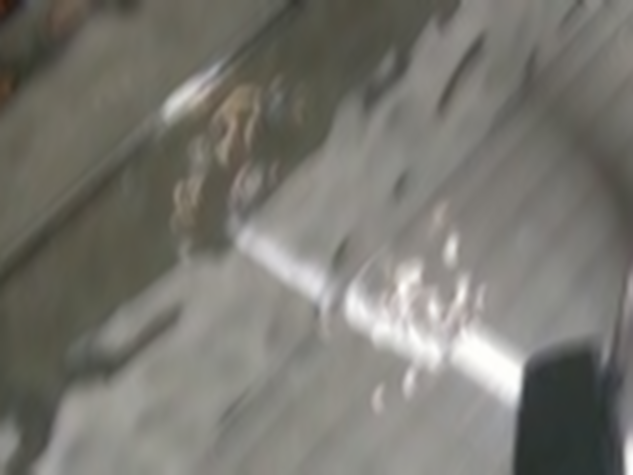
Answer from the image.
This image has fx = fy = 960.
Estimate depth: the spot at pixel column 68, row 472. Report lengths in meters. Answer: 0.166
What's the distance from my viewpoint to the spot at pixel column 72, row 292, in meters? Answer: 0.146
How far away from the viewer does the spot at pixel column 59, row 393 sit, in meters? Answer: 0.155
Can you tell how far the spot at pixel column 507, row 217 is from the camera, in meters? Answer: 0.208
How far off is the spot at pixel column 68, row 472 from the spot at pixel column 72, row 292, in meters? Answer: 0.037
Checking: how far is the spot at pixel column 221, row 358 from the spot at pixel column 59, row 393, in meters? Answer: 0.037
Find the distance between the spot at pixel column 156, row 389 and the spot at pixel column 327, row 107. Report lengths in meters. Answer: 0.057
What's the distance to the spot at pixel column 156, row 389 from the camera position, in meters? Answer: 0.174
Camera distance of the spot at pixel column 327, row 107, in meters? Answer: 0.171
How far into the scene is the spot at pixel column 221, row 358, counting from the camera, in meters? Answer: 0.185
